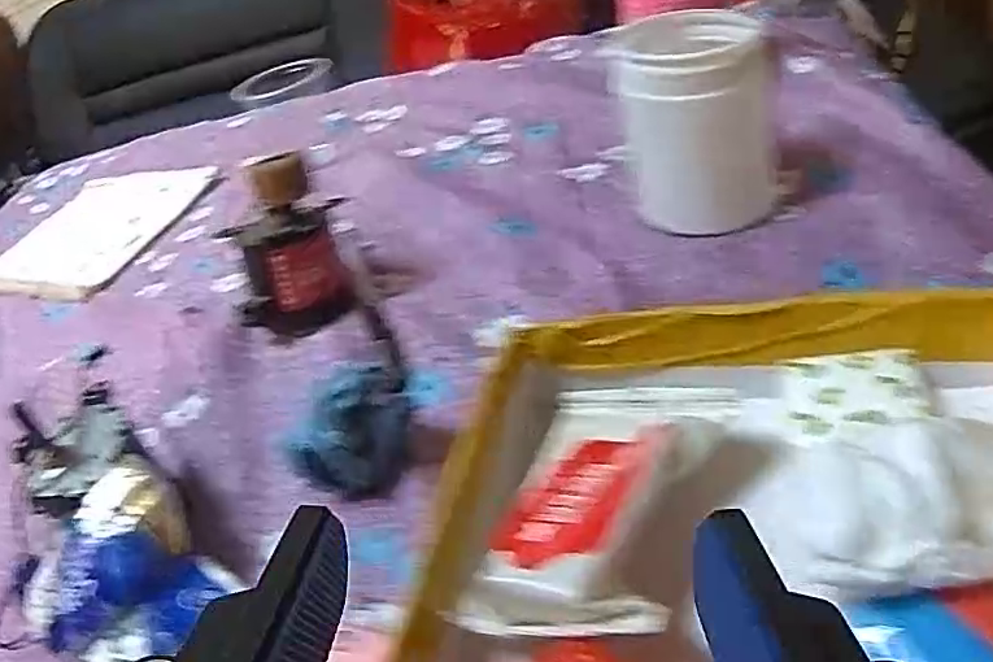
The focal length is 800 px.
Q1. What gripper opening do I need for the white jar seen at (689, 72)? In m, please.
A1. My estimate is 0.079 meters.

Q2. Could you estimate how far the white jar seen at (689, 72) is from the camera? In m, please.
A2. Around 0.374 meters.

